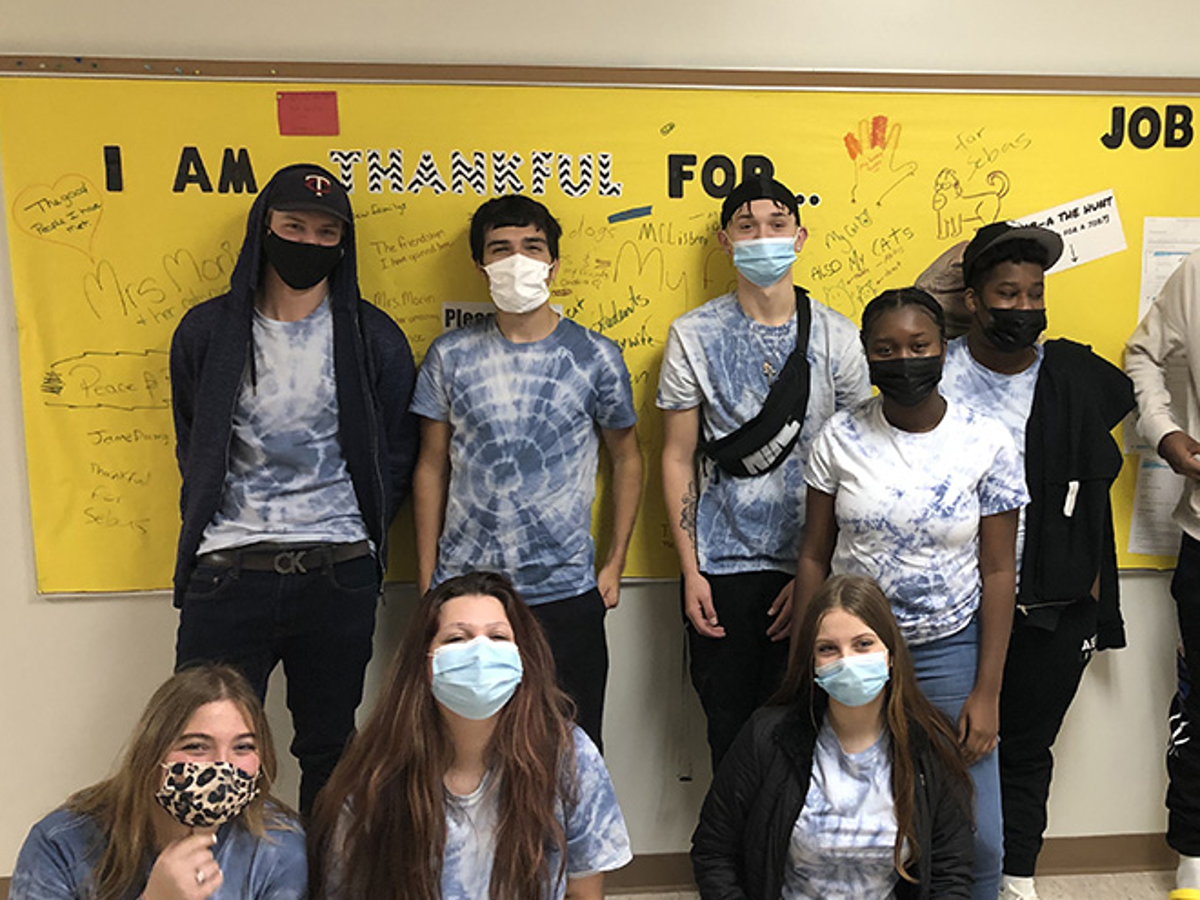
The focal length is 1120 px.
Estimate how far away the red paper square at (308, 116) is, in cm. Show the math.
Opposite edges: (276, 113), (338, 113)
True size ≈ 13.8 cm
Size in pixels = 338 - 276 = 62 px
Distance = focal length · true size / size in pixels = 1120 · 13.8 / 62 = 249.3 cm
